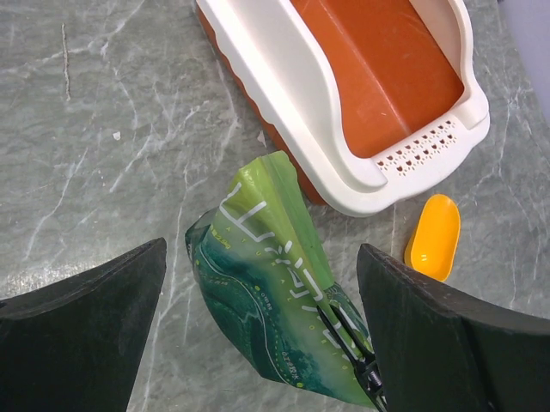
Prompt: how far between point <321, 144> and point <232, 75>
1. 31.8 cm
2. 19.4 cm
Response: 2. 19.4 cm

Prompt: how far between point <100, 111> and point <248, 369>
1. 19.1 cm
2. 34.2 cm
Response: 2. 34.2 cm

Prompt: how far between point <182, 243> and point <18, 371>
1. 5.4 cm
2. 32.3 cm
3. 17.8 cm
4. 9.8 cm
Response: 2. 32.3 cm

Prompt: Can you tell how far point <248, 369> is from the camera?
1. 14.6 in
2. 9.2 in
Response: 1. 14.6 in

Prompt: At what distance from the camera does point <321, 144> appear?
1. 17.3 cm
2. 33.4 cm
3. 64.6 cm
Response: 2. 33.4 cm

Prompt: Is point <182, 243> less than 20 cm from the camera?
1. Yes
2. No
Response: 2. No

